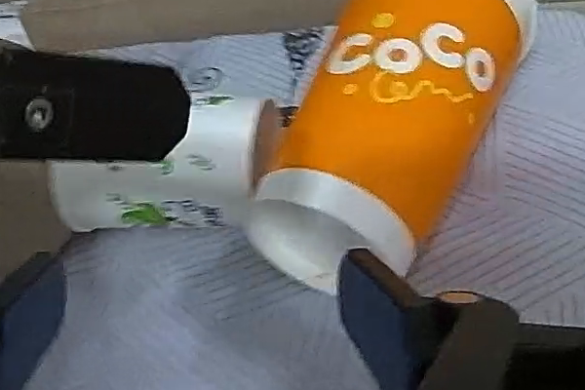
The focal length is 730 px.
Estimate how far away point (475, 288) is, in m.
0.242
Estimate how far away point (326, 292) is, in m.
0.264
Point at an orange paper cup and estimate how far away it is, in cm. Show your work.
Pixel: (438, 19)
Edge pixels: (315, 74), (472, 152)
Apparent size = √((472 - 315)² + (152 - 74)²) = 175 px
Physical size ≈ 6.5 cm
Distance from the camera = focal length × physical size / apparent size = 730 × 6.5 / 175 = 27.1 cm
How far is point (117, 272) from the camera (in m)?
0.301
